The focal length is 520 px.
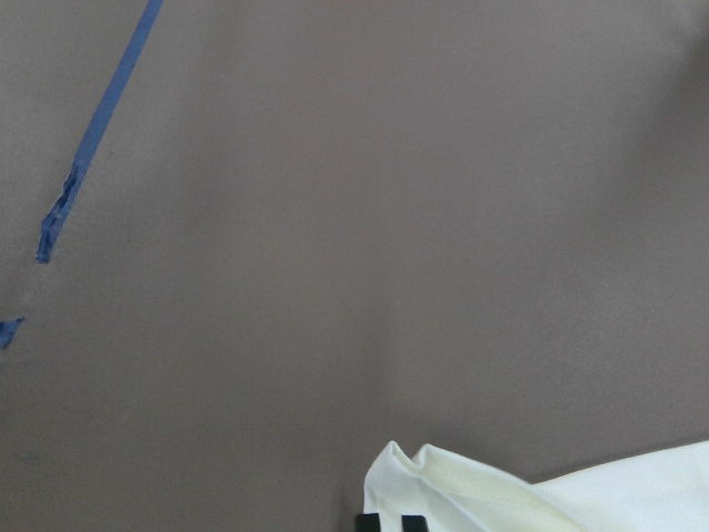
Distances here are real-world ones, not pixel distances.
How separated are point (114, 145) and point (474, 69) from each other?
20.8 centimetres

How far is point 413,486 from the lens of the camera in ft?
0.652

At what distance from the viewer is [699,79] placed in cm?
30.4

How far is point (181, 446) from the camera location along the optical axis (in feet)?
0.694

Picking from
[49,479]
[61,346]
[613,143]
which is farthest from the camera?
[613,143]

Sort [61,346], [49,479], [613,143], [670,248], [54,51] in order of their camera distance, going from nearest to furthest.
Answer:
[49,479]
[61,346]
[670,248]
[613,143]
[54,51]

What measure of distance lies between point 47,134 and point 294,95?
0.444ft

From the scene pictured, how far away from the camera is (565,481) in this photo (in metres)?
0.206

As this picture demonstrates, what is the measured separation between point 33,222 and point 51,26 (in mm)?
141

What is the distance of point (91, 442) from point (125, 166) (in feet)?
0.455

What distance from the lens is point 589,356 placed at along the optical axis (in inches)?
9.08

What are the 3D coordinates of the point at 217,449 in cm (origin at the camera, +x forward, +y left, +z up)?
(21.1, 5.6, -7.4)

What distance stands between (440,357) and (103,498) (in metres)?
0.149

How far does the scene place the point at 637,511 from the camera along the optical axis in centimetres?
20.2

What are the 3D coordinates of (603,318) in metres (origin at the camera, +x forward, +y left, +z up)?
(0.238, -0.115, -0.023)

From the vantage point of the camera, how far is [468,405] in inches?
8.67

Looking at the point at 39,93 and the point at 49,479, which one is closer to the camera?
the point at 49,479

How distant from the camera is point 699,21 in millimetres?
325

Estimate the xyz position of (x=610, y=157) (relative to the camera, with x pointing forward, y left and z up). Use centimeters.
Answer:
(27.8, -13.8, 6.0)

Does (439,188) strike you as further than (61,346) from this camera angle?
Yes

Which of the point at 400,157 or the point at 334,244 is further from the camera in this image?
the point at 400,157

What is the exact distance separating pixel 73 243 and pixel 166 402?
9.5cm

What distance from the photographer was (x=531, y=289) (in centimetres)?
24.4
